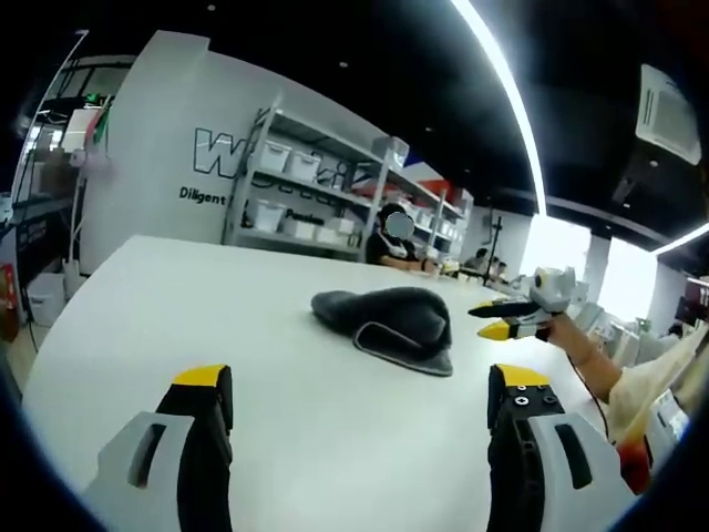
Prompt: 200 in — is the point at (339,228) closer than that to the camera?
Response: Yes.

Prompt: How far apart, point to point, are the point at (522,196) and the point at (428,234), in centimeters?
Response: 286.2 cm

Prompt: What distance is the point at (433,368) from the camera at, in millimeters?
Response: The camera is 322 mm from the point at (433,368).

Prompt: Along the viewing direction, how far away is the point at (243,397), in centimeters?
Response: The point at (243,397) sits about 18.2 cm away.

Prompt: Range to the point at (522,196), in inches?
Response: Looks like 178.0 in.

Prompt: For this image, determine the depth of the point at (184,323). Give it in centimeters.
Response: The depth is 25.5 cm.

